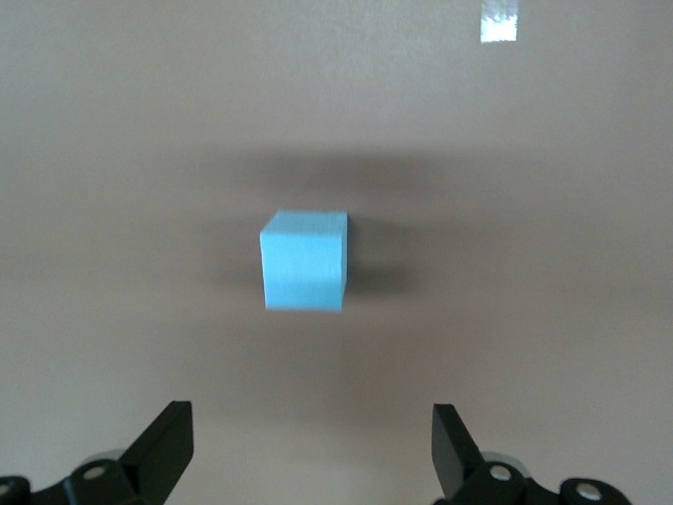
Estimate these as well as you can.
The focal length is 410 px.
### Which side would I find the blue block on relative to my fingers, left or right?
left

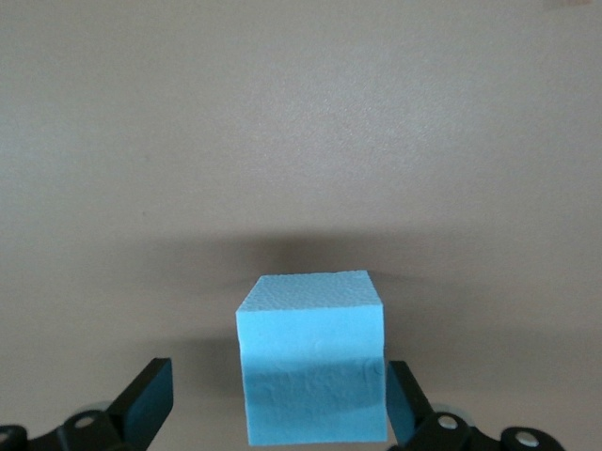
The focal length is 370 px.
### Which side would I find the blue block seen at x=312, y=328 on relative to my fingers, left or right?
right

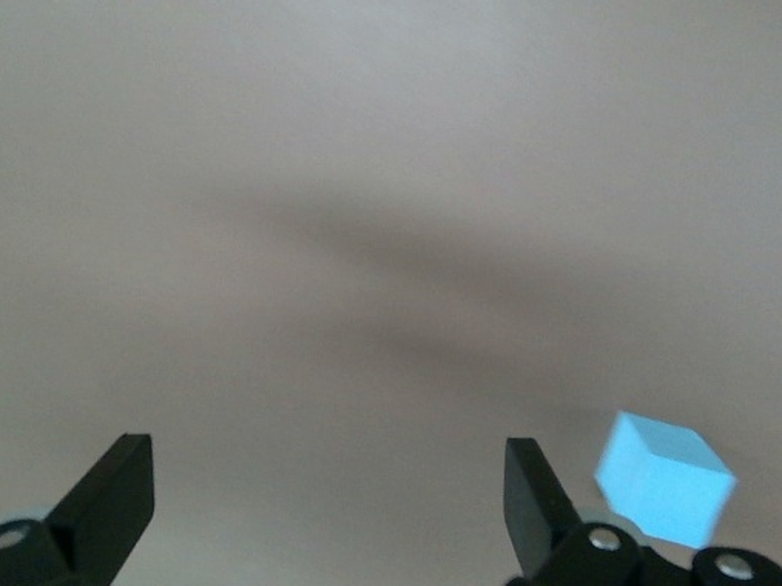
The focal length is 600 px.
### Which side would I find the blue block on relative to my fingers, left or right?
right

